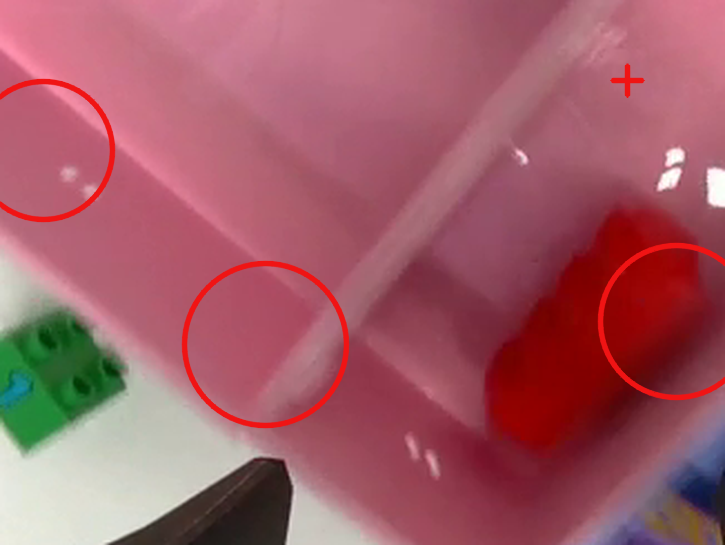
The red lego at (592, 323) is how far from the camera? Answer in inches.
8.1 inches
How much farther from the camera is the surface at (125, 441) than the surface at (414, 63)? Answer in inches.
2.1 inches
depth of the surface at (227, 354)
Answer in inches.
8.5 inches
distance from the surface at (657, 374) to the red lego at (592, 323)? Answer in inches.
0.9 inches
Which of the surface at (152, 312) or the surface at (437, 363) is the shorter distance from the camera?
The surface at (152, 312)
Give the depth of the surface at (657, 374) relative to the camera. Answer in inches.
8.3 inches
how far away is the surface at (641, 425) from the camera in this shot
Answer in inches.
8.0 inches
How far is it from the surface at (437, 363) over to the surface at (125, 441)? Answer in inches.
4.2 inches
